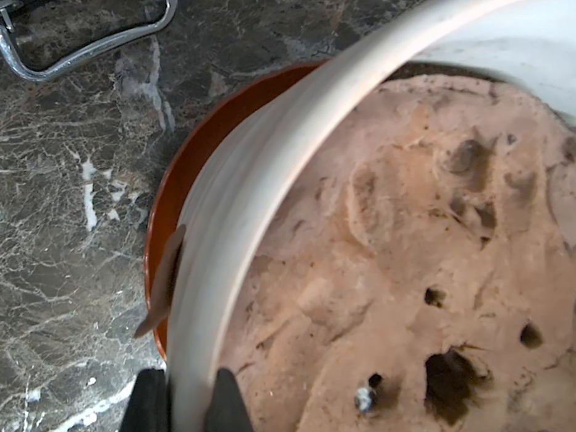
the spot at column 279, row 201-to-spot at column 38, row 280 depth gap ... 149 mm
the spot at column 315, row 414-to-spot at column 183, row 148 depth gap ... 91 mm
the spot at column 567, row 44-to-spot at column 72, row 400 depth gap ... 120 mm
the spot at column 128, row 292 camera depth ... 243 mm
